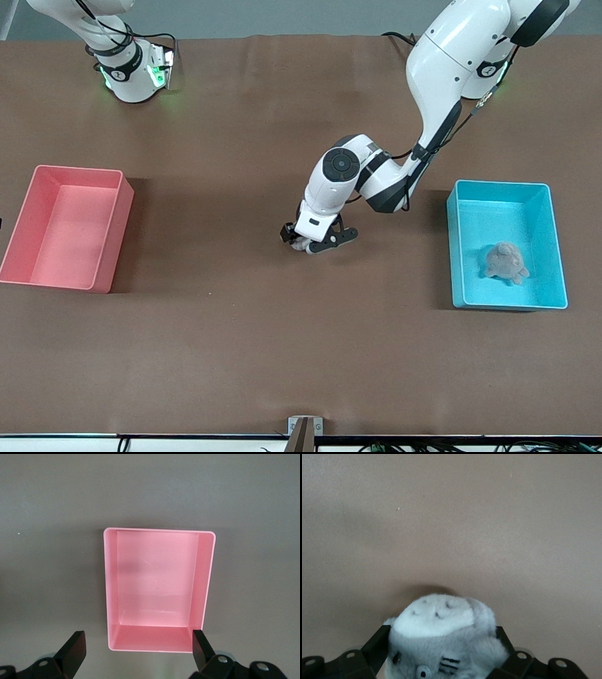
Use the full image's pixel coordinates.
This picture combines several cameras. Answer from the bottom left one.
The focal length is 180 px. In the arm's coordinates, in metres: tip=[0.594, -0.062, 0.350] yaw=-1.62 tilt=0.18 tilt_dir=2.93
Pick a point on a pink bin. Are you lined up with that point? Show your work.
Pink bin: pixel (203, 589)
Where the gripper would land: (149, 552)
Error right in the picture: about 0.135 m
Error up in the picture: about -0.080 m
Picture right, in the arm's axes = (cos(yaw), sin(yaw)) = (cos(-1.62), sin(-1.62)) = (-0.049, -0.999)
Picture up, in the arm's axes = (-sin(yaw), cos(yaw)) = (0.999, -0.049)
Move = error right * picture right + error up * picture up = 0.135 * (-0.049, -0.999) + (-0.080) * (0.999, -0.049) = (-0.087, -0.131) m
Goal = tip + move = (0.594, -0.062) + (-0.087, -0.131) = (0.507, -0.193) m
Distance to move = sqrt((-0.087)^2 + (-0.131)^2) = 0.157 m
Lined up (within 0.02 m)? 0.157 >= 0.02, so no
